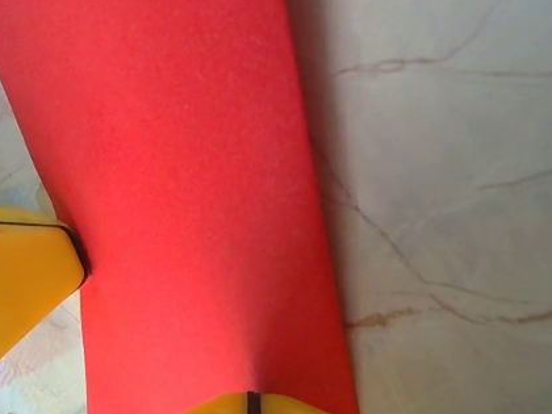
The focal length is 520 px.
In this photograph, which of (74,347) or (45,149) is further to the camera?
(74,347)

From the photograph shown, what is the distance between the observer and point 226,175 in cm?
7.6

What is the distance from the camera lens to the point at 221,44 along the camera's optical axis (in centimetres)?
6.7

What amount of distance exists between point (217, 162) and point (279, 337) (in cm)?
2.9

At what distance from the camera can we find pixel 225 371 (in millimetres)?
99

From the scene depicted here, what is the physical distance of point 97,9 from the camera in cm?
8.4

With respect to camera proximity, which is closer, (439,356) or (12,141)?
(439,356)

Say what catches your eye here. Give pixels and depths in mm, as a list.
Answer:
- paper (176, 174): 85 mm

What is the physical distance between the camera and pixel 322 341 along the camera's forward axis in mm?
75

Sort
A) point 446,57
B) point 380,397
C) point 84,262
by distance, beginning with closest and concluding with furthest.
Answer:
point 446,57 < point 380,397 < point 84,262

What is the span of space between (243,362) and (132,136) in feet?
0.149

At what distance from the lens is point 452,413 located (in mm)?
63

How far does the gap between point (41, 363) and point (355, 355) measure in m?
0.188

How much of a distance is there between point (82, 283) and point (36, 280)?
1.5cm

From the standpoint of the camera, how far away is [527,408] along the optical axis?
0.055 meters

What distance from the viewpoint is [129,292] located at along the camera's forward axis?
11.7 cm

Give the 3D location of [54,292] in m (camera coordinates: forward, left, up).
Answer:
(0.122, 0.054, -0.021)

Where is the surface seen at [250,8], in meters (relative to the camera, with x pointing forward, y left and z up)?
(0.061, 0.003, 0.023)
